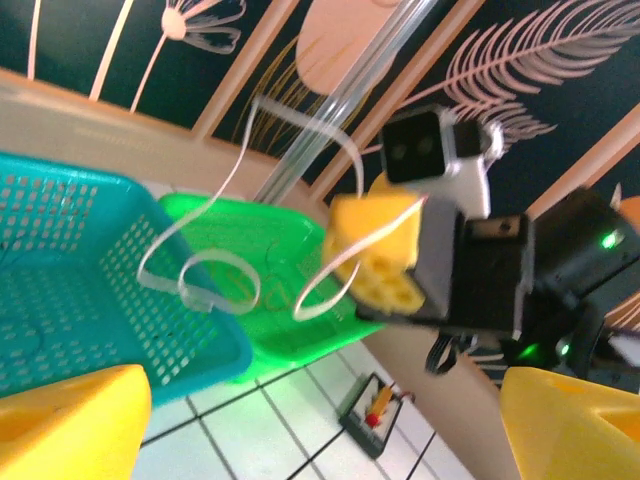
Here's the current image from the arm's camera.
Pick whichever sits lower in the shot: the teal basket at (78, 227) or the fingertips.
the fingertips
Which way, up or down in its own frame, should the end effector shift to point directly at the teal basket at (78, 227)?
down
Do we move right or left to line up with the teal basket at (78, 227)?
left
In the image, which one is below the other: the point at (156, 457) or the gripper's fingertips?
the point at (156, 457)
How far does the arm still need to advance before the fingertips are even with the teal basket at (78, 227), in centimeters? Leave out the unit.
31.0
